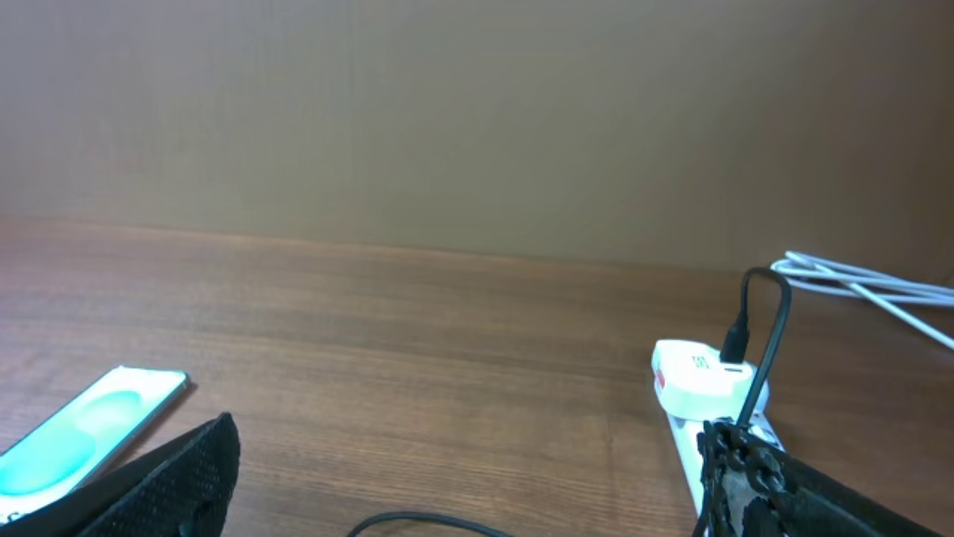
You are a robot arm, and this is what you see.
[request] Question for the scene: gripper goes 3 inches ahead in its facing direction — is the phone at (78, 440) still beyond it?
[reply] yes
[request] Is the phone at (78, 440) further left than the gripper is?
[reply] yes
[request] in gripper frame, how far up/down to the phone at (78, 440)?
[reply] down by 6.6 inches
